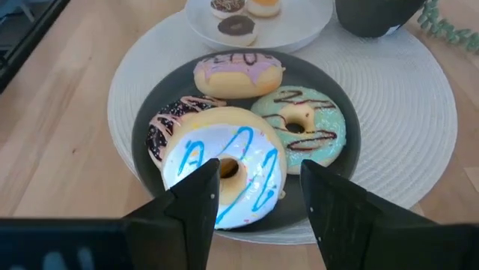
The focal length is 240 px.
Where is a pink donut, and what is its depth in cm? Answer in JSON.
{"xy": [238, 75], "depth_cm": 20.2}
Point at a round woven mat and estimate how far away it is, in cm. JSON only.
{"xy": [419, 112], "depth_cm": 23.3}
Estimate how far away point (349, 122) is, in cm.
20.2
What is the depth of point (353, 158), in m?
0.18
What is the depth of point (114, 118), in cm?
24.7
